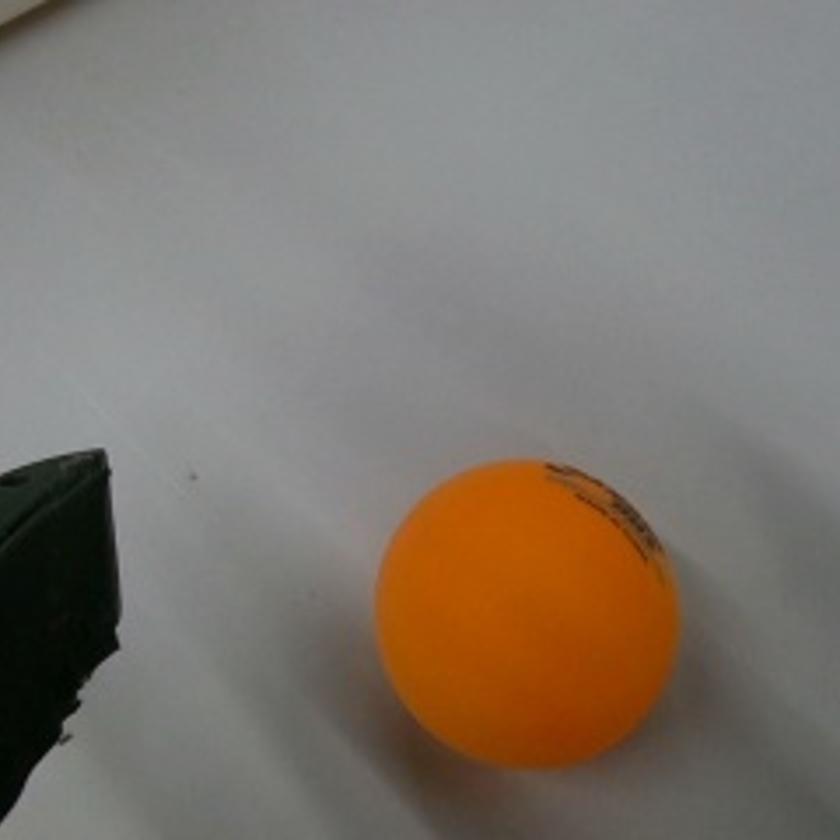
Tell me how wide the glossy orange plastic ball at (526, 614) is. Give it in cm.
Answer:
3.8 centimetres
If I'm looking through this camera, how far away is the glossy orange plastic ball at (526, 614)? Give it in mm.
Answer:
89 millimetres
